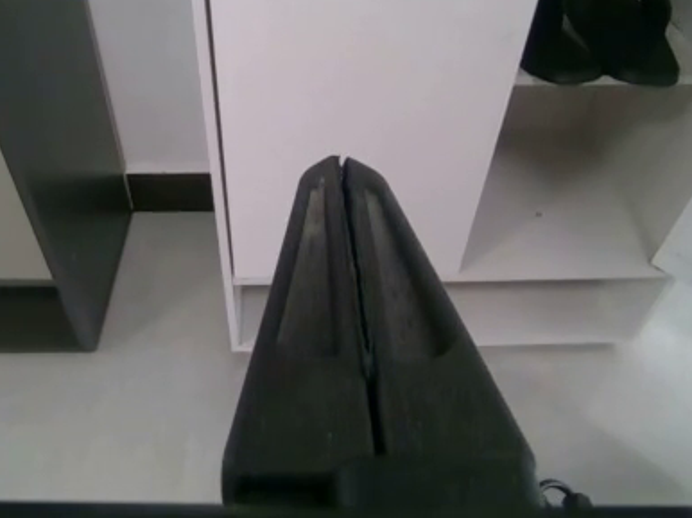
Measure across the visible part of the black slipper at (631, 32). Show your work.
Physical size ~ 8.4 cm
Endpoints: (583, 39), (665, 28)
Apparent size = sqrt((665 - 583)**2 + (39 - 28)**2) = 83 px
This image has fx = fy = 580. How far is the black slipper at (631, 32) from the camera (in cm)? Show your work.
Depth = focal length * physical size / apparent size = 580 * 8.4 / 83 = 58.7 cm
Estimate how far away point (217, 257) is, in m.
0.865
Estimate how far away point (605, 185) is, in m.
0.761
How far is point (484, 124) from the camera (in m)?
0.514
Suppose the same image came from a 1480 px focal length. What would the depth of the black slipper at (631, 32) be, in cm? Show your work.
Depth = focal length * physical size / apparent size = 1480 * 8.4 / 83 = 149.8 cm
